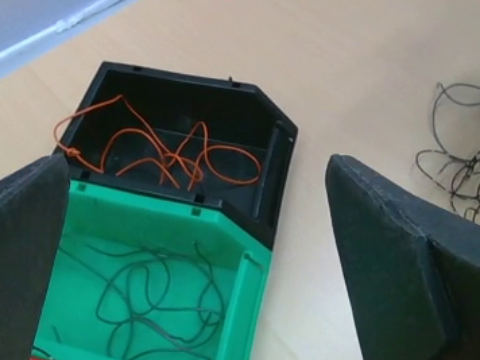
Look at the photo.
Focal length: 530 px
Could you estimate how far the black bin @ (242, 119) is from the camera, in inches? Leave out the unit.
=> 18.3
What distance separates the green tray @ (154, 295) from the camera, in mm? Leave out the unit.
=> 407
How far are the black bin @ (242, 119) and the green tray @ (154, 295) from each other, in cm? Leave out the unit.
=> 16.3
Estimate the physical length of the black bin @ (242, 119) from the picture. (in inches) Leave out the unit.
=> 7.0
